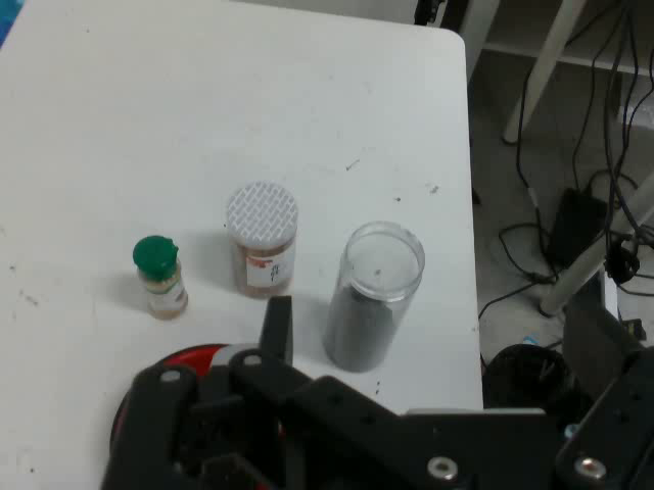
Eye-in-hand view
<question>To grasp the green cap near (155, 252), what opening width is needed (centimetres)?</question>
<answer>roughly 3.5 centimetres</answer>
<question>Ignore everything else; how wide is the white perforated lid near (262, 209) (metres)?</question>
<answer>roughly 0.061 metres</answer>
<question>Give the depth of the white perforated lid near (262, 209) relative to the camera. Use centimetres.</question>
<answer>roughly 54.7 centimetres</answer>
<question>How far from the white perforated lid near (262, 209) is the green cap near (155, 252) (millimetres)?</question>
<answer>roughly 98 millimetres</answer>
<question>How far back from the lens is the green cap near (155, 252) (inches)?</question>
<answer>roughly 21.0 inches</answer>
